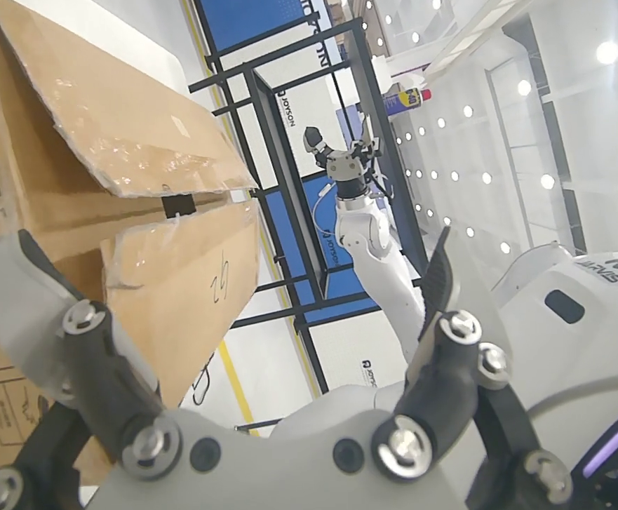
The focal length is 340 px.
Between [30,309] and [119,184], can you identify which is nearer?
[30,309]

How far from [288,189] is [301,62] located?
2.670 m

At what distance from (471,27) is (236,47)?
337.5 centimetres

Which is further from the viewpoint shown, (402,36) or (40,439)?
(402,36)

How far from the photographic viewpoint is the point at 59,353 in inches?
3.06

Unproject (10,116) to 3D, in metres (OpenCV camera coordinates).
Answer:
(-0.132, -0.060, 0.128)

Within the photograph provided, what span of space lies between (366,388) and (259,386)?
1.946m

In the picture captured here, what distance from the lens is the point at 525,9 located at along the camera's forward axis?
423.4 centimetres

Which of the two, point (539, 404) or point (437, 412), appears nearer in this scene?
point (437, 412)

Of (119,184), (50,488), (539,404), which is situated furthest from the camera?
(539,404)

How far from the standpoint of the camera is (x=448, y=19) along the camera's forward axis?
4697 millimetres

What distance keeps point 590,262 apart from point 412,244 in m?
0.620

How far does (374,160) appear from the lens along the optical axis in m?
0.663

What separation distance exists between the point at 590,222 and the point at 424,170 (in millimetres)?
2558

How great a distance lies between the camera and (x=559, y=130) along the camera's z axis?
4550mm

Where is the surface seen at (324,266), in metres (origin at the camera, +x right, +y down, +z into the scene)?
(0.062, 0.047, 1.399)

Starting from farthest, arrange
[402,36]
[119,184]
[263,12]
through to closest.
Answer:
[402,36], [263,12], [119,184]

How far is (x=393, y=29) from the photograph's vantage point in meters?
4.983

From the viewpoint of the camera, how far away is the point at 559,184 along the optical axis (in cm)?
470.9

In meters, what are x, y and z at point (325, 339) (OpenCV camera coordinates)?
(0.163, 0.868, 3.617)

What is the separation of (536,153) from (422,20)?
2.618 meters

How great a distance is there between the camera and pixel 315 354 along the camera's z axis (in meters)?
3.600

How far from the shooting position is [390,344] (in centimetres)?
367.3
